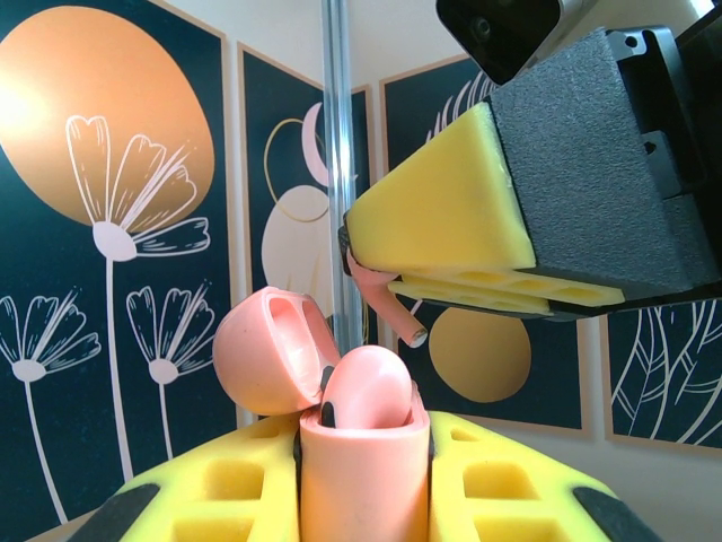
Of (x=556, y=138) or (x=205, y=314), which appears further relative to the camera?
(x=205, y=314)

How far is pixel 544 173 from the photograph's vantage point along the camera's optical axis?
8.6 cm

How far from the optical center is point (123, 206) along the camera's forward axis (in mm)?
531

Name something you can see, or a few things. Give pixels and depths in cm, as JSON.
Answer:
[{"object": "salmon-pink charging case", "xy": [361, 463], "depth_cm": 6.2}]

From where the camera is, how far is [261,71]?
0.732m

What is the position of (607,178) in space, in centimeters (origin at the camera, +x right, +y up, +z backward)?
(4.9, 1.9, -8.7)

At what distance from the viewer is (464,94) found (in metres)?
0.756

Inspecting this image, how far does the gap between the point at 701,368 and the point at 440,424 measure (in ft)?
2.233

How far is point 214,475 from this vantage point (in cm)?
6.6

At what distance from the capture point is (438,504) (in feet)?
0.189

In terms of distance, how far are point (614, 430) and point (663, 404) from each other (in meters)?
0.076

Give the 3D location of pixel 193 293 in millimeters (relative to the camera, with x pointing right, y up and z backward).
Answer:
(-225, -27, -607)

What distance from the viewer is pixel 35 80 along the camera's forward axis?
1.504 feet

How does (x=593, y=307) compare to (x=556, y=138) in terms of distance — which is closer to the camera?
(x=556, y=138)

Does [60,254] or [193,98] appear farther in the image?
[193,98]

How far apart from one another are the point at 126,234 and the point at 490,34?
50.1 centimetres

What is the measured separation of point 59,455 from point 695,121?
57.5 cm

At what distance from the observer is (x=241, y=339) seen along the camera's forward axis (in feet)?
0.237
